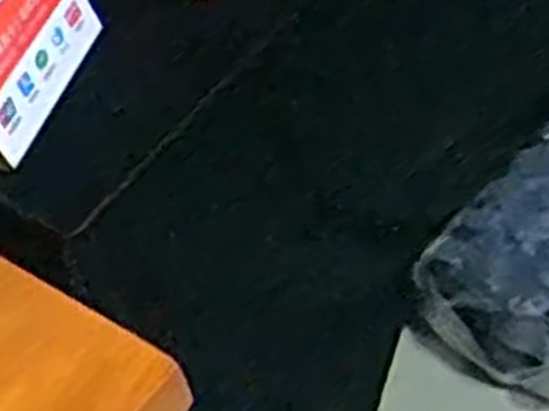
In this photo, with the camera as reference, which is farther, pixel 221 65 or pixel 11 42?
pixel 221 65

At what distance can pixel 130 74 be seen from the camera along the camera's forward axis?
1269 mm

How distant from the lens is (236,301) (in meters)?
1.366

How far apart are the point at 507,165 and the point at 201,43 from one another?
0.394m

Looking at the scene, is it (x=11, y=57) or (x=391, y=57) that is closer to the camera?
(x=11, y=57)

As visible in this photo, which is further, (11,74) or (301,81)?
(301,81)

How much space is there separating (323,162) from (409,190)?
0.119m

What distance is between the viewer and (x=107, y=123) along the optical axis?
1.252 m

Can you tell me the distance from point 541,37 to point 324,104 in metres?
0.285

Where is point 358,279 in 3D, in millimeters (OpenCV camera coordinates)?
(104, 92, 1293)

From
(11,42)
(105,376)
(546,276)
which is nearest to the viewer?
(105,376)

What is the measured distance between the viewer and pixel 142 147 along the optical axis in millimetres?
1255

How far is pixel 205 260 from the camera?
53.62 inches

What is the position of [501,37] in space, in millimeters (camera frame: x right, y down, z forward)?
(271, -202, 1238)

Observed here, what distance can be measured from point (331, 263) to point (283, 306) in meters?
0.094

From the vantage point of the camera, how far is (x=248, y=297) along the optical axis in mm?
1361

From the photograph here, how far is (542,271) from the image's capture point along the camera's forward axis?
3.891 feet

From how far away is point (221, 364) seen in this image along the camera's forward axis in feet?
4.495

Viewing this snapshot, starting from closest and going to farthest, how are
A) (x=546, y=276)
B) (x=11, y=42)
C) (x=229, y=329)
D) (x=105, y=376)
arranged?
(x=105, y=376) → (x=11, y=42) → (x=546, y=276) → (x=229, y=329)

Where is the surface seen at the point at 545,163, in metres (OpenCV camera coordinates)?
(0.335, -0.052, 1.276)

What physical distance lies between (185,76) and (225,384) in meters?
0.399

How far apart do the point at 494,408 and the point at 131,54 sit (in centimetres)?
60.7

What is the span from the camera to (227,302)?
1.368 metres
